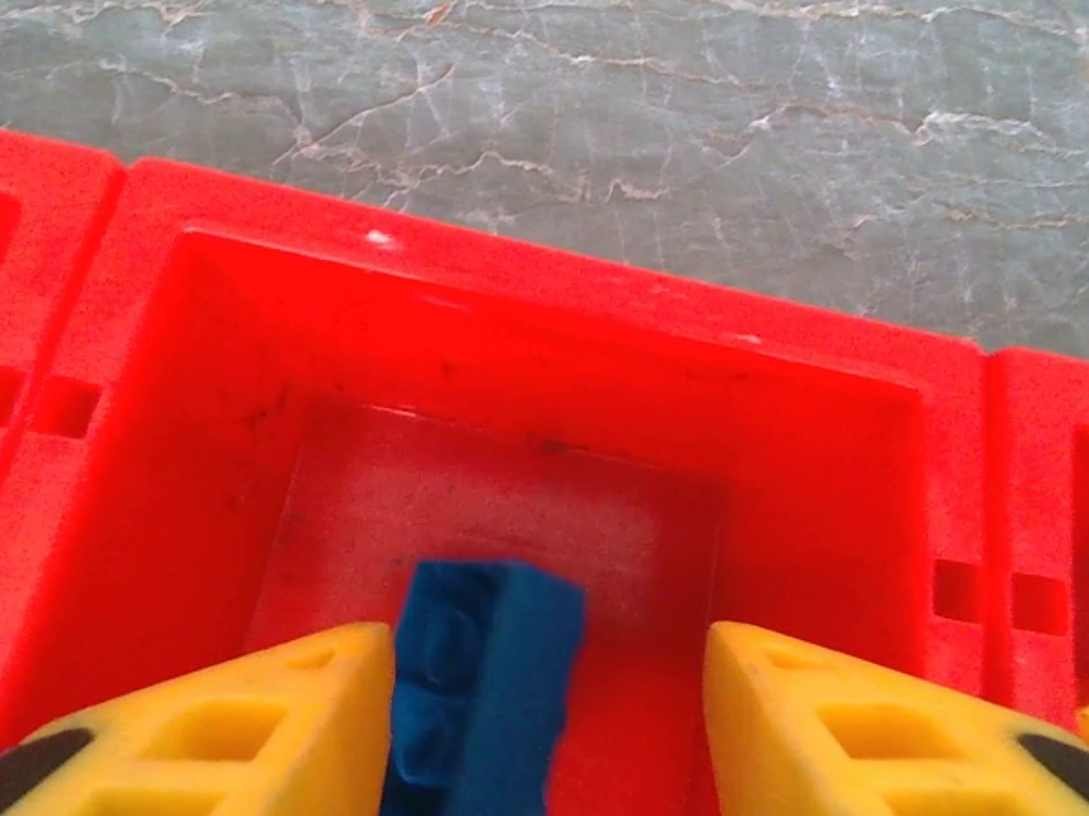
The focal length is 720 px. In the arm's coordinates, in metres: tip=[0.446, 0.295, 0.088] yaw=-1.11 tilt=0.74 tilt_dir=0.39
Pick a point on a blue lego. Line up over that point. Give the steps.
Blue lego: pixel (478, 688)
Going straight down, the gripper lands at: (539, 642)
Gap right in the image ≈ -0.010 m
Gap up in the image ≈ -0.007 m
Image right, in the arm's axes = (cos(yaw), sin(yaw)) = (cos(-1.11), sin(-1.11)) = (0.445, -0.896)
Image up, in the arm's axes = (-sin(yaw), cos(yaw)) = (0.896, 0.445)
Move = gap right * image right + gap up * image up = -0.010 * (0.445, -0.896) + (-0.007) * (0.896, 0.445) = (-0.011, 0.006) m
New position = tip + move = (0.446, 0.295) + (-0.011, 0.006) = (0.435, 0.301) m
Length of the move = sqrt((-0.011)^2 + 0.006^2) = 0.013 m
Lined up before moving (within 0.02 m)? 0.013 < 0.02, so yes
